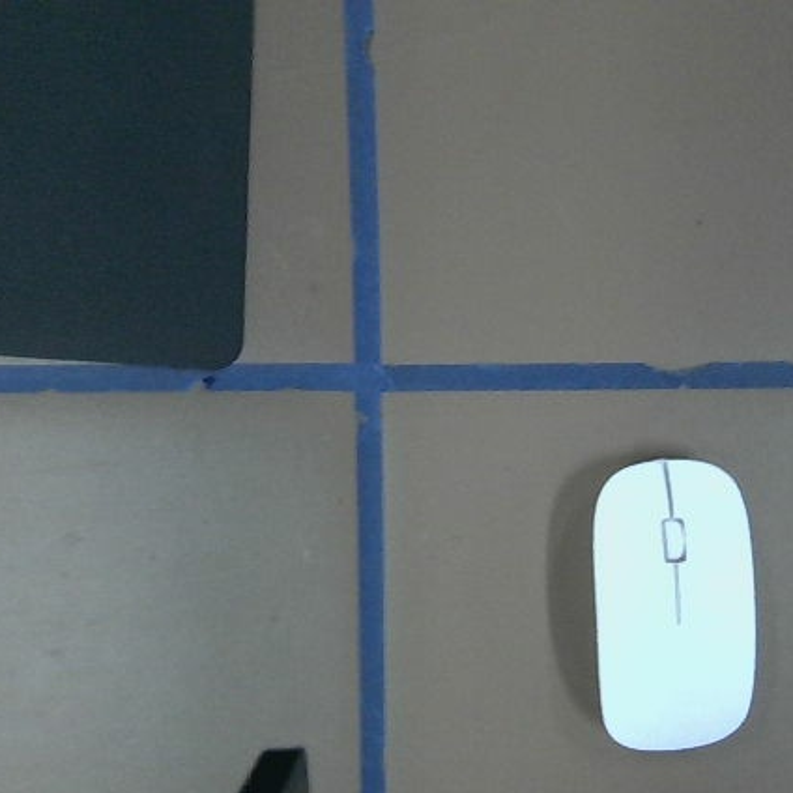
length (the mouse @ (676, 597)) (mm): 111
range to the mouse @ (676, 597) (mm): 311
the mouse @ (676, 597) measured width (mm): 57
